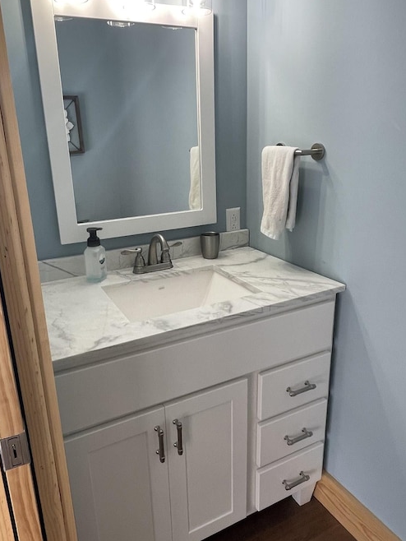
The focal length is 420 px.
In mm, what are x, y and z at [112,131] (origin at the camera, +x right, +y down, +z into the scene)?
(-320, -488, 1466)

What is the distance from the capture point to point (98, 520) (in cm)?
114

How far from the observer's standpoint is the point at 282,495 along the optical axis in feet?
4.95

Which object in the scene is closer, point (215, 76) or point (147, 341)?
point (147, 341)

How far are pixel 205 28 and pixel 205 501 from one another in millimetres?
1606

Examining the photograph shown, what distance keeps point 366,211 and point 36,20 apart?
3.76 ft

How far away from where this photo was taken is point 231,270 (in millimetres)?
1566

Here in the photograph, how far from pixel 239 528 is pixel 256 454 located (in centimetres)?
35

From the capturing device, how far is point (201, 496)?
4.33 ft

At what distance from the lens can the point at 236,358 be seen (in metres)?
1.23

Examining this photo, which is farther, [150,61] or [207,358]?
[150,61]

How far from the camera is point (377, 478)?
4.60 feet

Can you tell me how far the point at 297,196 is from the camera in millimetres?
1459

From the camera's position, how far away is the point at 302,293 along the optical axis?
4.27 feet

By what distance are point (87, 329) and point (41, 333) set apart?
0.46 meters

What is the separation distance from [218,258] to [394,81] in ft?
2.84

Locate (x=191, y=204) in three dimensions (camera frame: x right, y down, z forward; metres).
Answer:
(-0.04, -0.26, 1.67)

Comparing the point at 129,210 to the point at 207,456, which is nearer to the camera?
the point at 207,456

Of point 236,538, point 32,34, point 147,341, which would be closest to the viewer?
point 147,341

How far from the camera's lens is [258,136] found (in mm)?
1654

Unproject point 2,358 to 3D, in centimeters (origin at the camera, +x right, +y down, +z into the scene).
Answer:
(-30, 13, 62)

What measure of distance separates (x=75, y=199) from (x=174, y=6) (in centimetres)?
75

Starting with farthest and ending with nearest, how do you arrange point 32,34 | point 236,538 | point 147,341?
point 236,538, point 32,34, point 147,341
